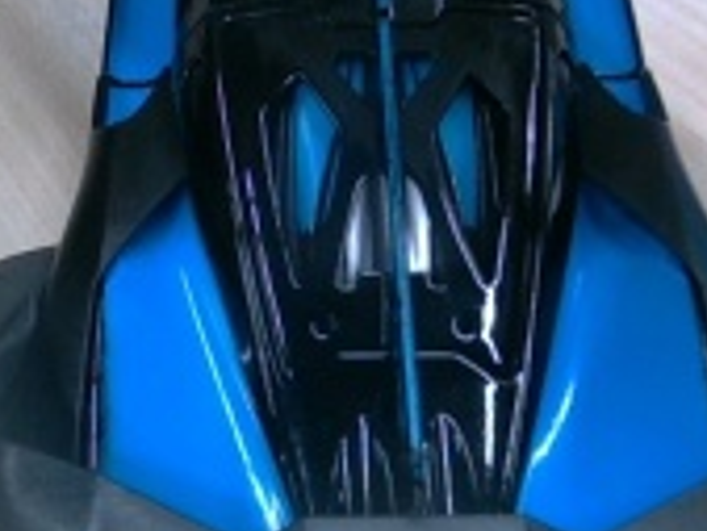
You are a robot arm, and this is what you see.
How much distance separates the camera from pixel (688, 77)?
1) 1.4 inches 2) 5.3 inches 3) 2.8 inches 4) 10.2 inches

2

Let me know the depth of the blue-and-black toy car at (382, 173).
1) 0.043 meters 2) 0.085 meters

2

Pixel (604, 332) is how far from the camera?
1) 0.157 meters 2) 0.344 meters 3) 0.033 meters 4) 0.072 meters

4

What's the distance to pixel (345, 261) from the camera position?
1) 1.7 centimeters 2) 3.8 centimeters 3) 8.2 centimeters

3

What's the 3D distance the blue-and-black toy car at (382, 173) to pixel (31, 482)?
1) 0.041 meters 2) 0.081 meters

1

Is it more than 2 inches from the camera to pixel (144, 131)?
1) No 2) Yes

2

